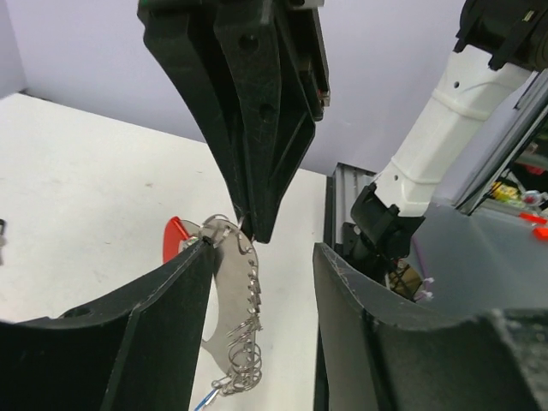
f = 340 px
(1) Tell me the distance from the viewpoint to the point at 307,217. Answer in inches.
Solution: Approx. 24.2 in
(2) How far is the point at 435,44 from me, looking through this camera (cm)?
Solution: Approx. 59.5 cm
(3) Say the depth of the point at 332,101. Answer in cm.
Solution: Approx. 68.7 cm
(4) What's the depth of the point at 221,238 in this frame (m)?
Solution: Approx. 0.191 m
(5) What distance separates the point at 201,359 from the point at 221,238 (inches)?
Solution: Approx. 9.9 in
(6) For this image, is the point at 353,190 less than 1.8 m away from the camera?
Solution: Yep
